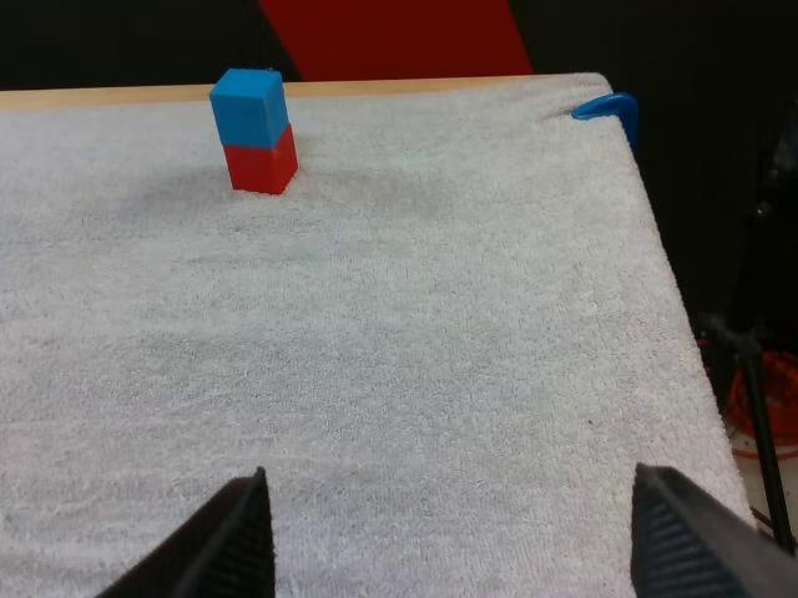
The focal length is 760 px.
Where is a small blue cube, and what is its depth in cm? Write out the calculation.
Location: (247, 99)
Edges: (249, 70), (249, 146)
Apparent size = 146 - 70 = 76 px
Physical size ≈ 5.4 cm
Distance from the camera = focal length · physical size / apparent size = 760 · 5.4 / 76 = 54.0 cm
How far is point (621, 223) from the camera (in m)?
0.53
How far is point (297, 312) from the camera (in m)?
0.48
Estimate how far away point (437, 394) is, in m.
0.42
